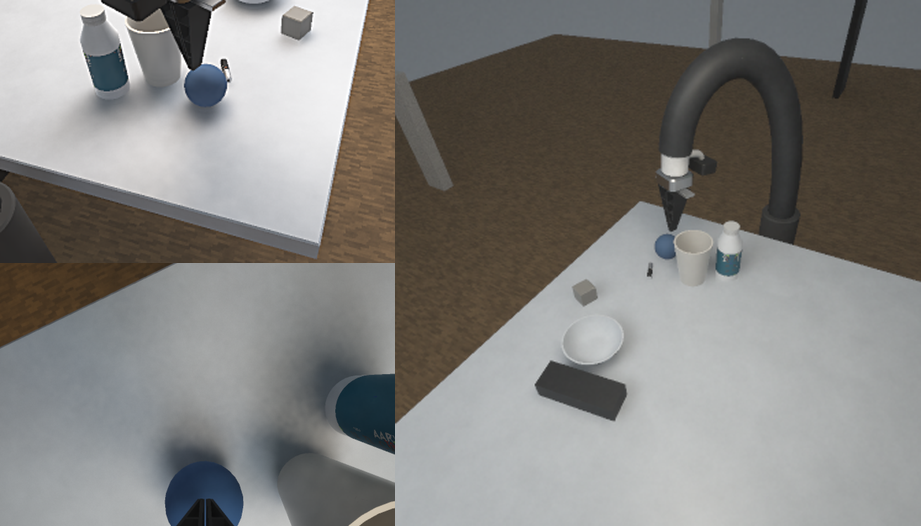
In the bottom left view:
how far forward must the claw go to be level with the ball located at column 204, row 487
0.7 inches
